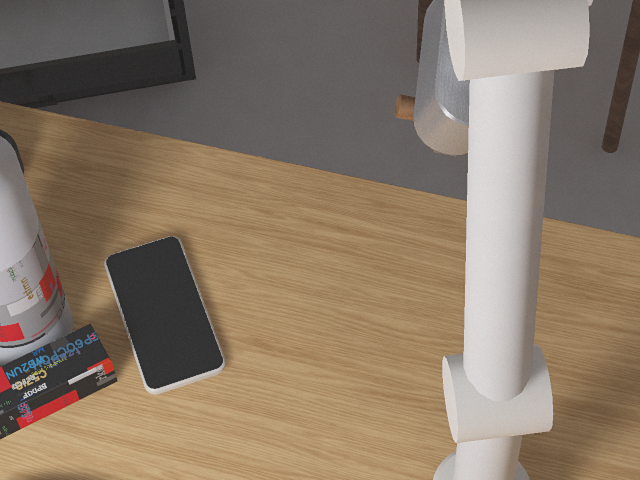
(1) Estimate the distance from the camera to the phone at pixel (164, 315). Answer in a sentence.
Solution: The distance from the camera to the phone at pixel (164, 315) comes out to 1.26 m.
(2) What's the distance from my viewpoint to pixel (111, 361)? Tell me briefly.
Solution: The depth of pixel (111, 361) is 1.20 m.
(3) Along the viewing direction, how far away is pixel (556, 406)? Tell me briefly.
Solution: Measured from the camera, pixel (556, 406) is 1.20 m away.
(4) Which is the closer of the two, pixel (81, 182) or pixel (557, 115)? Answer in a sentence.
Solution: Between pixel (557, 115) and pixel (81, 182), the nearer to the camera turns out to be pixel (81, 182).
